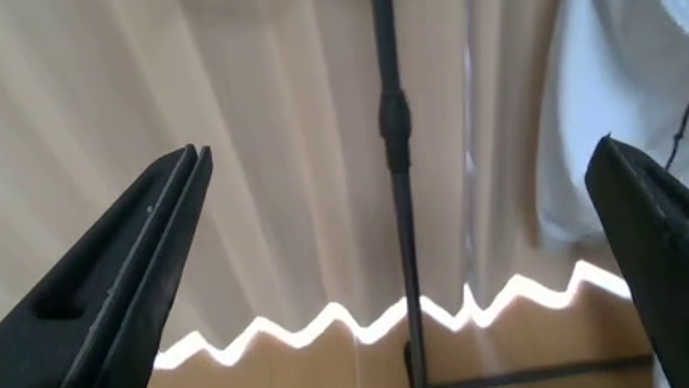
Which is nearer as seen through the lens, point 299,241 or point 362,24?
point 362,24

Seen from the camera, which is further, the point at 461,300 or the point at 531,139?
the point at 461,300

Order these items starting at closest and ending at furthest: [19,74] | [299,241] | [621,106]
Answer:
1. [621,106]
2. [19,74]
3. [299,241]

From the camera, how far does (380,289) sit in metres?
1.111

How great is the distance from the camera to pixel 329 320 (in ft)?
3.995

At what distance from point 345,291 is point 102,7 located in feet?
2.324

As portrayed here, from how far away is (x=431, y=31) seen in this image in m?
0.663

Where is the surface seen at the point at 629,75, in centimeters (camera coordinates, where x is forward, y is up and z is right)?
(49.7, 11.6, 27.9)

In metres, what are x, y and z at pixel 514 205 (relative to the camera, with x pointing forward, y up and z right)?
(0.894, -0.018, 0.294)

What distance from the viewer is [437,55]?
27.07 inches

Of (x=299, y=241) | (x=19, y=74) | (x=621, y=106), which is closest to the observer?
(x=621, y=106)

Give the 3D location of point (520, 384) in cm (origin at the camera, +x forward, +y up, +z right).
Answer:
(108.8, -39.8, 37.0)

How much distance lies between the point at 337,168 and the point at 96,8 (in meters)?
0.398

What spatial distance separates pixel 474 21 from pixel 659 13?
9.00 inches

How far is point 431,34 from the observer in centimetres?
66.7

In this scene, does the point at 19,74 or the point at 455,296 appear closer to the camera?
the point at 19,74

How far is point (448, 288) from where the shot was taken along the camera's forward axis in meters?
1.097

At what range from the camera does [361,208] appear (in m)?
0.914

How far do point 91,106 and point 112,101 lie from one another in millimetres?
30

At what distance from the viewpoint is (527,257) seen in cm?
104.4

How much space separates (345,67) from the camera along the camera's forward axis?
707 millimetres

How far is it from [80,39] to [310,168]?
0.365m

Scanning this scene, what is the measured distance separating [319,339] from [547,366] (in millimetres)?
505
